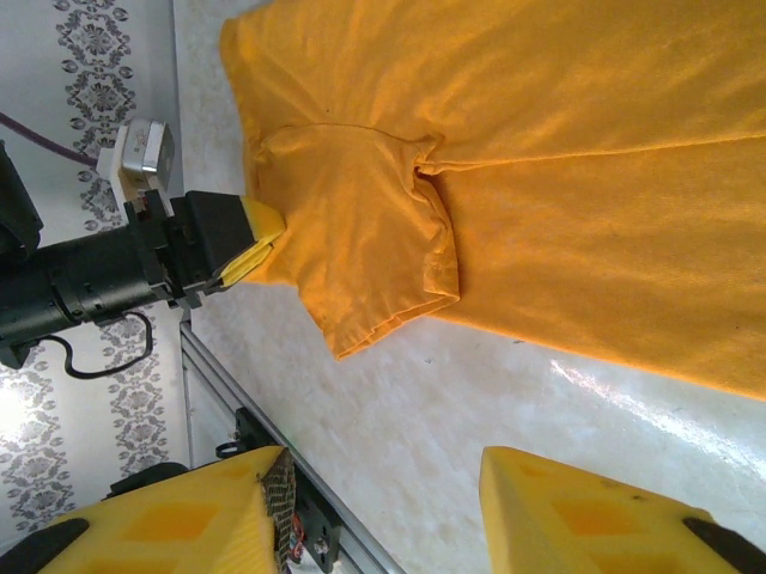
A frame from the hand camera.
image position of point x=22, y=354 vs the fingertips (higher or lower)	higher
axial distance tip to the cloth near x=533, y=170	141 millimeters
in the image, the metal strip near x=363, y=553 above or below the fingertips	below
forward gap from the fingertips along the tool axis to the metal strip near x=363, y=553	189 millimeters
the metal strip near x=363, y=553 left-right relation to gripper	left
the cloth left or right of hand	right
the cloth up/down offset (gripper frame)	up: 31 millimeters
